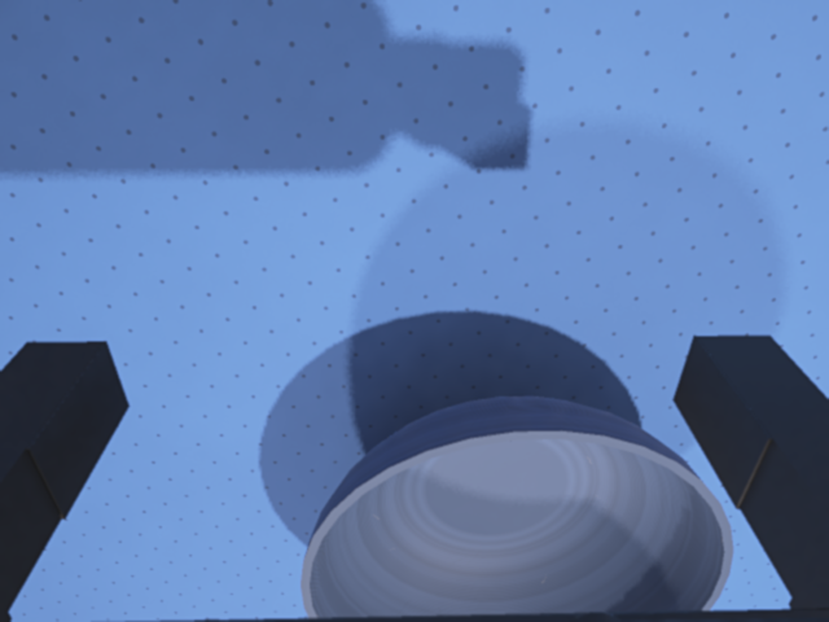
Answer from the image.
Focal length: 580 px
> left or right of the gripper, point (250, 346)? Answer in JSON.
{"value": "left"}
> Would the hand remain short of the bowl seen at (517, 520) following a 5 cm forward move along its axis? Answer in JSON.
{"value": true}
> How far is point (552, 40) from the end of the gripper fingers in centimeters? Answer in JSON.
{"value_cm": 10.2}
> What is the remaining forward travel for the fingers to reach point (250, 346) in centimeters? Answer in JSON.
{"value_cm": 7.9}
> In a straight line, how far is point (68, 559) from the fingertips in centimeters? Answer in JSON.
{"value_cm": 23.4}
